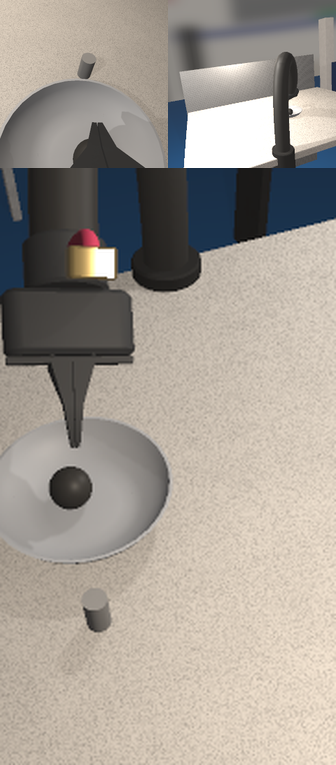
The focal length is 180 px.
Operator: Which is the far one, the bowl near column 56, row 134 or the cylinder near column 86, row 66?
Robot: the cylinder
Operator: Judge whether the spot at column 57, row 163 lies more than 9 cm away from the camera. Reply YES or NO.
Robot: YES
Operator: Is the spot at column 119, row 61 further back in the scene than the spot at column 135, row 113? Reply YES or NO.
Robot: YES
Operator: How much farther from the viewer is the spot at column 41, row 73 than the spot at column 21, row 156?
Robot: 7.8 cm
